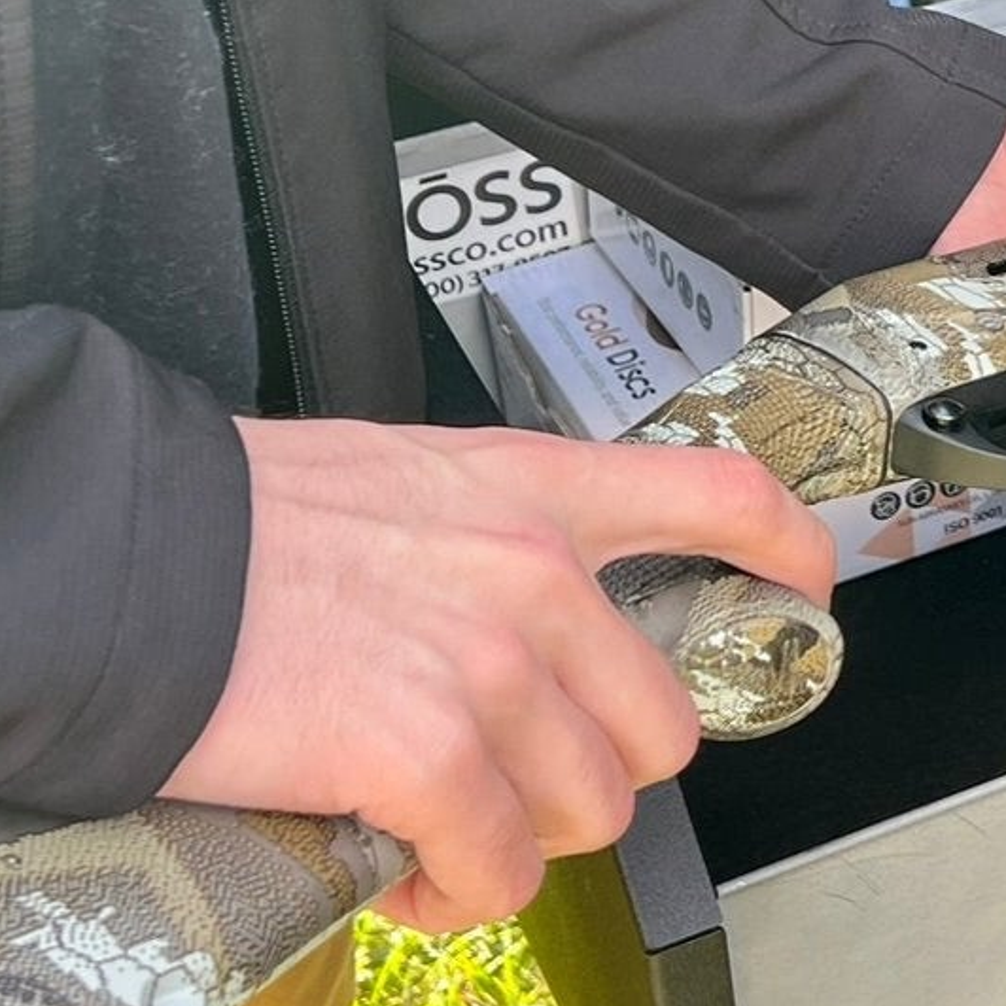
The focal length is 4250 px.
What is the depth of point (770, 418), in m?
1.431
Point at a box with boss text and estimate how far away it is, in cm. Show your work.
Position in the image: (479, 220)
Opposite edges: (488, 129), (488, 381)
Span in pixels = 381 - 129 = 252 px
Real span ≈ 10.5 cm
Distance from the camera = focal length · real span / span in pixels = 4250 · 10.5 / 252 = 177.1 cm
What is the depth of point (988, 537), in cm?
163.4
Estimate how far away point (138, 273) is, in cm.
138.1
